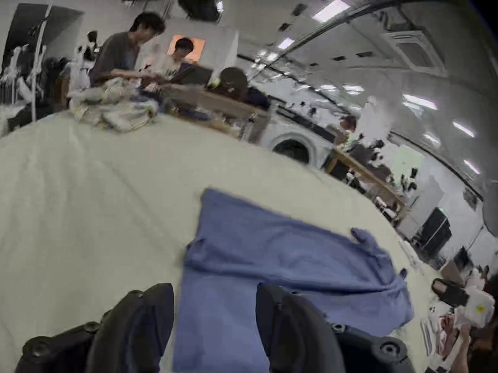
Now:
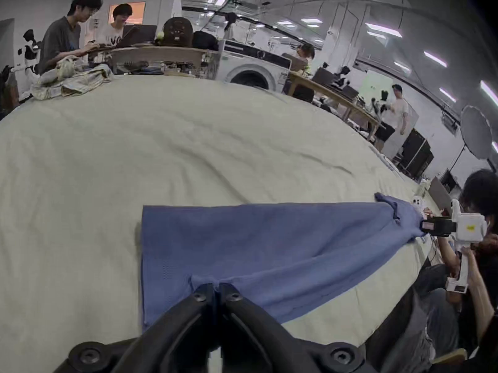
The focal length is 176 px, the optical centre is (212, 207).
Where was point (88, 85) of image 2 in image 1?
[130, 123]
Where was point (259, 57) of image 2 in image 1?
[306, 127]
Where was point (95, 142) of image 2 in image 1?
[121, 243]
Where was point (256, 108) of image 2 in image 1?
[306, 205]
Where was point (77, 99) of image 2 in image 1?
[113, 139]
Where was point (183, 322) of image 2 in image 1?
on the gripper
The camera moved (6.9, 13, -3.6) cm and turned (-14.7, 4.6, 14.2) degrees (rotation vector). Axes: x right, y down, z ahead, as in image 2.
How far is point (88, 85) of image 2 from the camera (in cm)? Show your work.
In image 1: (130, 123)
Lens distortion: too large to triangulate
Depth ~ 43.0 cm
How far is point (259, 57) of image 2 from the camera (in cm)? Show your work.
In image 1: (306, 127)
Lens distortion: too large to triangulate
Depth ~ 98.9 cm
